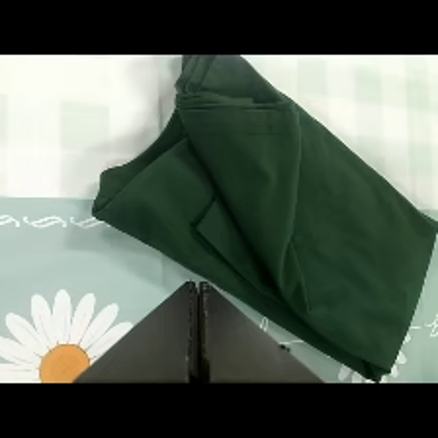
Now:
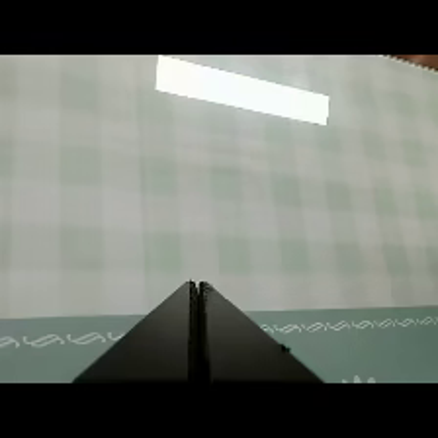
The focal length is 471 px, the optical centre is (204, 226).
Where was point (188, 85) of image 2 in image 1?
out of view
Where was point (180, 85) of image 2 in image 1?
out of view
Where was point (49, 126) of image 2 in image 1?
out of view
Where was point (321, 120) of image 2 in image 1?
out of view
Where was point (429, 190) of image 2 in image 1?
out of view
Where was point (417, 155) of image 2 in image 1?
out of view
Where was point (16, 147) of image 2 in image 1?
out of view
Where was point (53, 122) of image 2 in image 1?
out of view
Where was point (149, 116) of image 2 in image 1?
out of view
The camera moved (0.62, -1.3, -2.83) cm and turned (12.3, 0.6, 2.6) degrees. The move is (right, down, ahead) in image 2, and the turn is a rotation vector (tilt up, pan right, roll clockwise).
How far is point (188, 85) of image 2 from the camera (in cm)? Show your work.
Match in image 1: out of view, so can't triangulate
Depth ≈ 52.1 cm
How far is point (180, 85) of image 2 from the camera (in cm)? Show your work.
Match in image 1: out of view, so can't triangulate
Depth ≈ 51.6 cm
